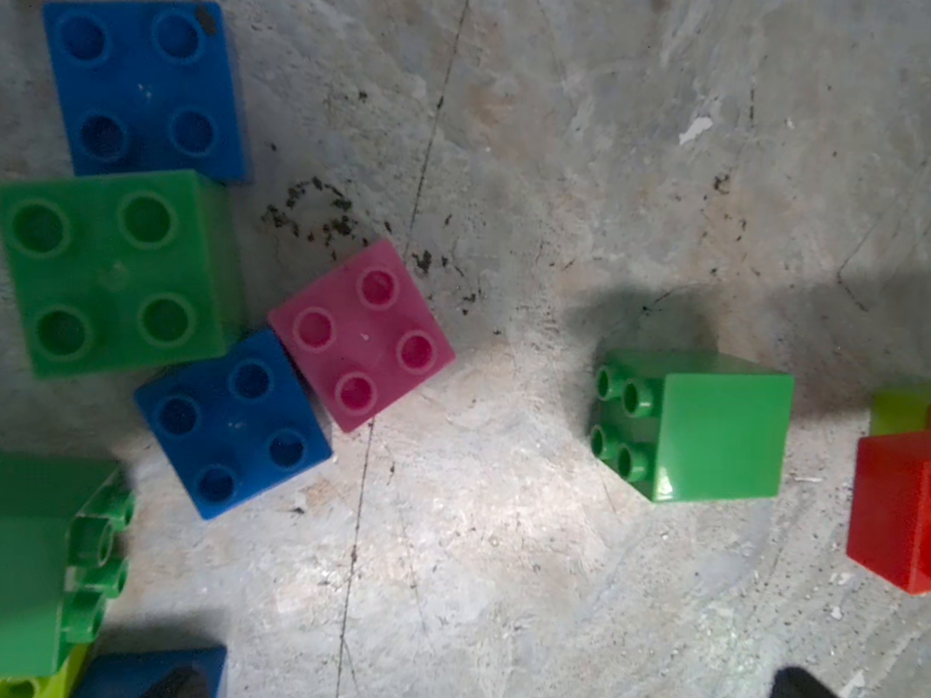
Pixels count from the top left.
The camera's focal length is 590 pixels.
If you use the green brick located at <118, 245> as a reference, is the pink brick located at <362, 335> on the left or the right in the photo? Right
Does the pink brick located at <362, 335> measure more than 2 inches in width? No
